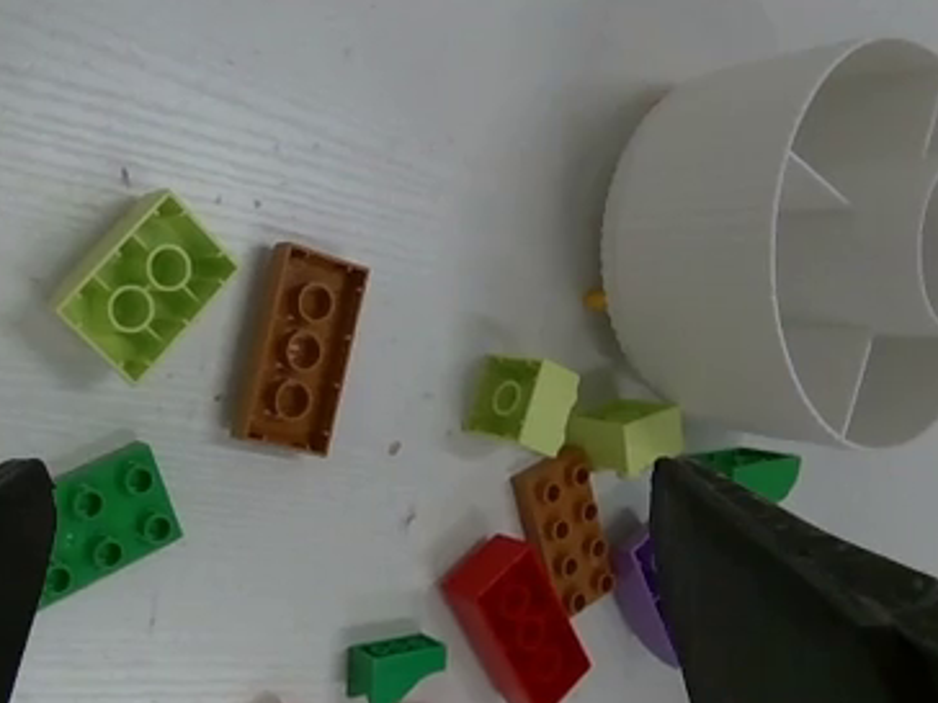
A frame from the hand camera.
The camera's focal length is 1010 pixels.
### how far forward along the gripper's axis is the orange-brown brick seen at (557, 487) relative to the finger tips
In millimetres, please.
About 127 mm.

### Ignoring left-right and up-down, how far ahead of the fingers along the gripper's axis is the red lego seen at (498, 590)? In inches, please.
About 3.4 in.

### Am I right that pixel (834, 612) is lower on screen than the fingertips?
Yes.

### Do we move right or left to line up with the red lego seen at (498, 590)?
Right.

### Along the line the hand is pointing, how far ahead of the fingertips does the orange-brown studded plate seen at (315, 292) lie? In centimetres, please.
About 14.5 cm.

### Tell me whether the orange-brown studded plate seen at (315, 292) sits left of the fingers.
Yes.

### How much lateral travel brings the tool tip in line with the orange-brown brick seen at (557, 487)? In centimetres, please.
Right: 7.3 cm.

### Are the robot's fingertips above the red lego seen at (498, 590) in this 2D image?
Yes.

